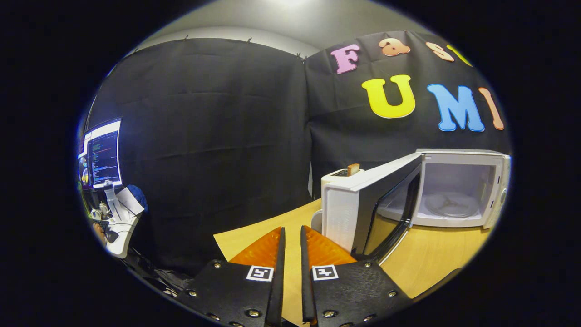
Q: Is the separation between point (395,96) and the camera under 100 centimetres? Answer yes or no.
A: yes
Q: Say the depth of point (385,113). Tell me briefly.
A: The camera depth at point (385,113) is 63.0 centimetres.
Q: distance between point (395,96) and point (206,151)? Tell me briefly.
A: As the crow flies, point (395,96) to point (206,151) is 103.4 centimetres.
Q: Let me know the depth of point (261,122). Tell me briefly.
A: The camera sees point (261,122) at a depth of 80.4 centimetres.
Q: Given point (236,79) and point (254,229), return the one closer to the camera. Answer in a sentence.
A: Between point (236,79) and point (254,229), the one that comes first in depth is point (254,229).
